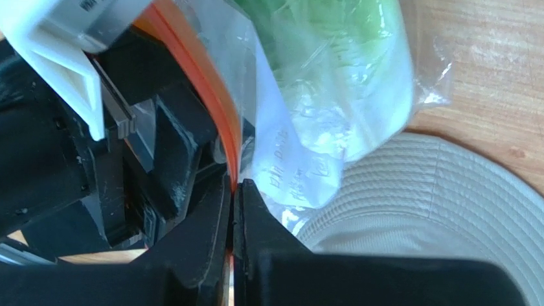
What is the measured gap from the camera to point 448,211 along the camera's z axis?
0.255m

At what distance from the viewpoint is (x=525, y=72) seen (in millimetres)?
248

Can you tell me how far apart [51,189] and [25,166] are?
12mm

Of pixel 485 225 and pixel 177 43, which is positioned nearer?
pixel 177 43

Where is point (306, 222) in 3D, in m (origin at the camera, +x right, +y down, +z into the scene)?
(0.023, 0.048, 0.293)

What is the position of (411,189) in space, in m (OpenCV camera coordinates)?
(0.082, 0.022, 0.259)

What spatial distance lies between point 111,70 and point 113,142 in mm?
23

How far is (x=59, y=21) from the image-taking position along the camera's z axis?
95 millimetres

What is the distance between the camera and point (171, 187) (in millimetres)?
147

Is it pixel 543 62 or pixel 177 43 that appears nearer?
pixel 177 43

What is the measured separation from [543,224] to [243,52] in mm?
234

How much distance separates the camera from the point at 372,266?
3.5 centimetres

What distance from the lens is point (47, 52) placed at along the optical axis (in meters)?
0.097

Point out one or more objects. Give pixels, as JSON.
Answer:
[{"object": "bag", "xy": [309, 148]}]

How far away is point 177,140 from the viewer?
0.420ft

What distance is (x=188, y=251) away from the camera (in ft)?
0.269

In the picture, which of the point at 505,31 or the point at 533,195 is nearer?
the point at 505,31

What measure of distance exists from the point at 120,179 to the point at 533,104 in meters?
0.234
